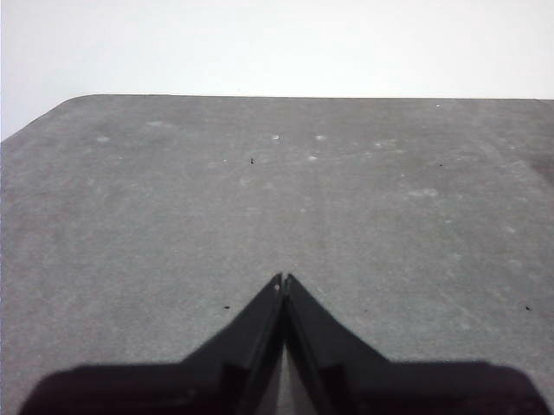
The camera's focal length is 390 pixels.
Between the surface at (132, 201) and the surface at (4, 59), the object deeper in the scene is the surface at (4, 59).
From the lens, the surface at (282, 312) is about 0.109 metres away.
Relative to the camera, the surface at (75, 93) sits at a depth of 0.722 metres.
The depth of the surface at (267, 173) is 0.463 metres.
